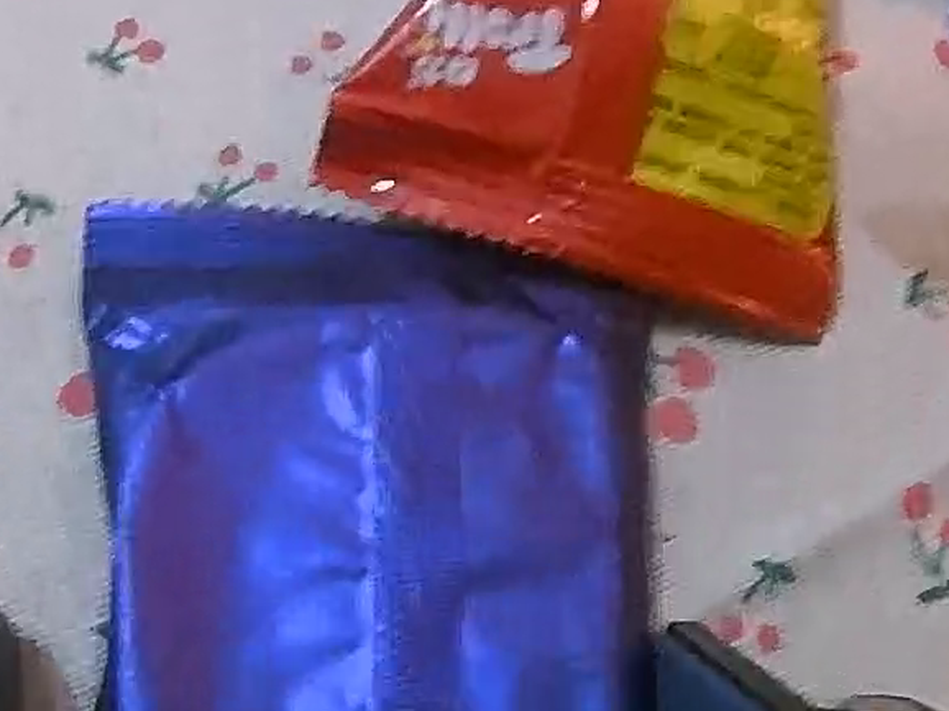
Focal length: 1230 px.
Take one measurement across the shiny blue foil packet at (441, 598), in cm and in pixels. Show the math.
True span ~ 6.5 cm
Edge pixels: (112, 587), (647, 605)
Span in the image = sqrt((647 - 112)**2 + (605 - 587)**2) = 535 px
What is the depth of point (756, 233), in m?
0.165
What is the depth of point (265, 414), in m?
0.151
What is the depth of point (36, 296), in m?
0.174
